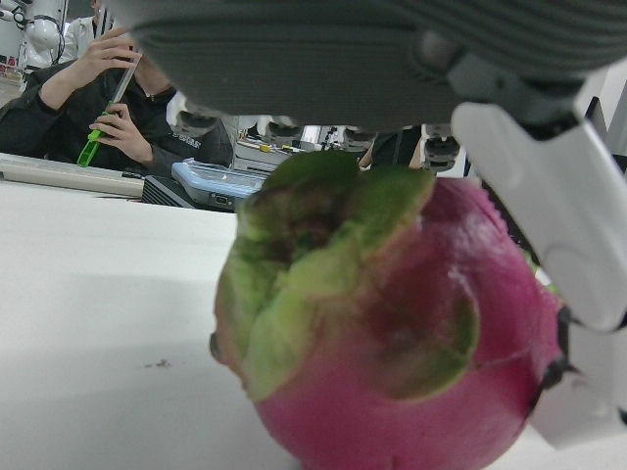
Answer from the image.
**Question:** Is the fruit seen at <392, 332> at less than 20 cm from the camera? (Use "skip" if it's out of view.)
**Answer:** Yep

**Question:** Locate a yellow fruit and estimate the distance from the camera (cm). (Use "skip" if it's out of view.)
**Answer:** skip

